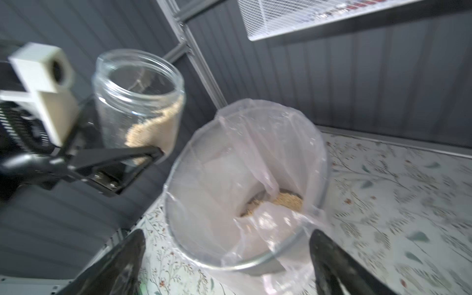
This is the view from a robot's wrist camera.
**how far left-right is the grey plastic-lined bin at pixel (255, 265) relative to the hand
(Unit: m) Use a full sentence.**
The lateral move that lines the hand up with the grey plastic-lined bin at pixel (255, 265) is 0.025m right.

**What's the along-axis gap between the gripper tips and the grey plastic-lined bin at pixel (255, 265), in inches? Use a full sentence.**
To be level with the grey plastic-lined bin at pixel (255, 265), the gripper must still advance 1.3in.

